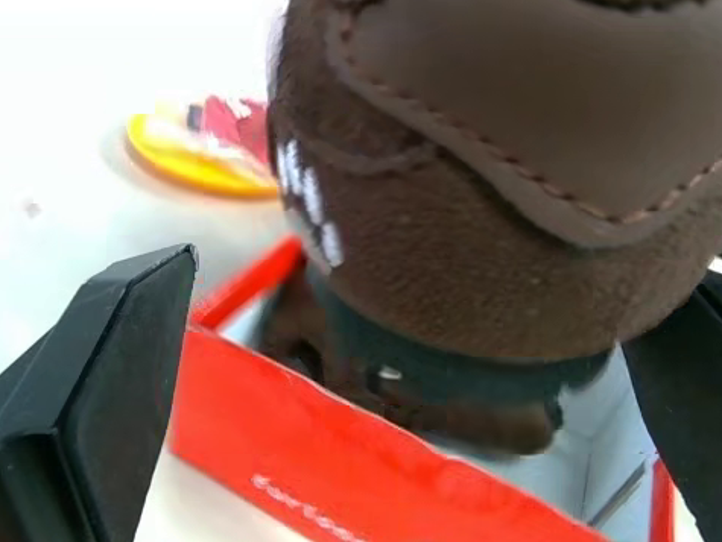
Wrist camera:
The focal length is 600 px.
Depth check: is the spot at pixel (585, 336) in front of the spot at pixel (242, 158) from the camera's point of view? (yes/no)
yes
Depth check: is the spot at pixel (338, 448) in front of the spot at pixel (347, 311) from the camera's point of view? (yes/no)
no
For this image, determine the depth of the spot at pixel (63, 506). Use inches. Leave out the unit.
2.6
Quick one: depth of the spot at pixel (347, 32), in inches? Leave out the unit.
2.4
